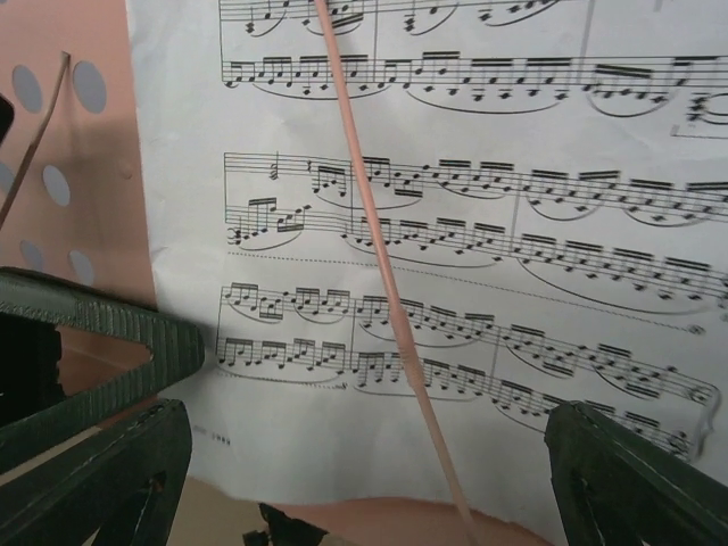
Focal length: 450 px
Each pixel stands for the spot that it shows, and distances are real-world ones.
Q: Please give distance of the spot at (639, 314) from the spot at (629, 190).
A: ~0.032 m
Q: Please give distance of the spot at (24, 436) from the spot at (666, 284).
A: ~0.167 m
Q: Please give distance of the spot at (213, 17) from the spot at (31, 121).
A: ~0.126 m
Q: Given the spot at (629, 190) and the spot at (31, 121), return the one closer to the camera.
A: the spot at (629, 190)
